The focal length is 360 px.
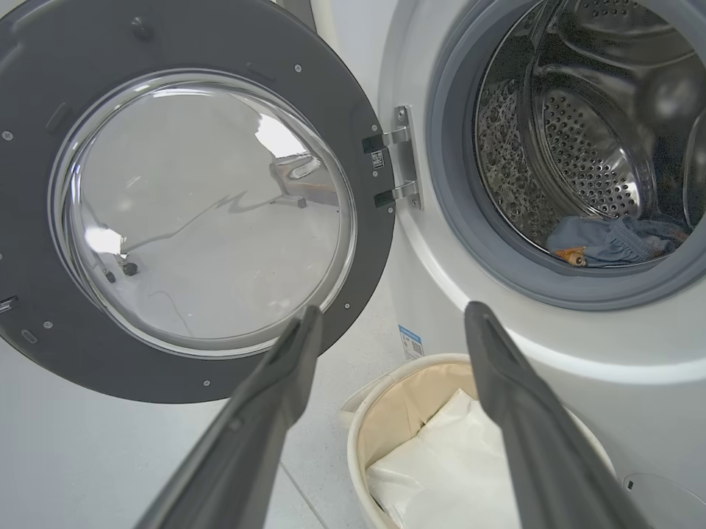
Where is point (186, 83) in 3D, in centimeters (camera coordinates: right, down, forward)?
(-16.4, -17.9, 36.9)

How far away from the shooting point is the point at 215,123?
1.286ft

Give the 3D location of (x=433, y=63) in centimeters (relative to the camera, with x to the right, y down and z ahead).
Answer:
(9.4, -23.7, 41.5)

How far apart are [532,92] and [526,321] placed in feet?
1.503

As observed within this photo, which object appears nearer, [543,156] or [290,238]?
[290,238]

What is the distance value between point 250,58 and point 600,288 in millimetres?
447

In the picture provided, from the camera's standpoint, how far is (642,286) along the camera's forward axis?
0.321 m

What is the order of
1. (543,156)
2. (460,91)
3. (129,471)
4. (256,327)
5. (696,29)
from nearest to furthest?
(696,29) < (460,91) < (256,327) < (543,156) < (129,471)

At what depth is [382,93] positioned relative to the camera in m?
0.484

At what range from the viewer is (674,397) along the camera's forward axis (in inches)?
12.52

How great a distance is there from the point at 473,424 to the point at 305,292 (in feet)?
1.032

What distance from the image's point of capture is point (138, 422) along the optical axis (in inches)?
36.24

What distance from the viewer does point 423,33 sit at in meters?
0.406

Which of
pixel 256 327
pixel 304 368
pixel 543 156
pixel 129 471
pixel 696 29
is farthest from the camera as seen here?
pixel 129 471

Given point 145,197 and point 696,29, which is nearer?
point 696,29

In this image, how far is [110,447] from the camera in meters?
0.874

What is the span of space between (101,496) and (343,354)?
0.571 m

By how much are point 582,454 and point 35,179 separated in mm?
441

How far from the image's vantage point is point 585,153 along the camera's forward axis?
636mm

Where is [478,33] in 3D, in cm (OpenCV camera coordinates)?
(12.7, -23.6, 35.2)

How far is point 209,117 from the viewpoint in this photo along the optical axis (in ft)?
1.273

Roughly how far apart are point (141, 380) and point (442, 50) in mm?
511

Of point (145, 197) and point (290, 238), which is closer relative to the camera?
point (145, 197)
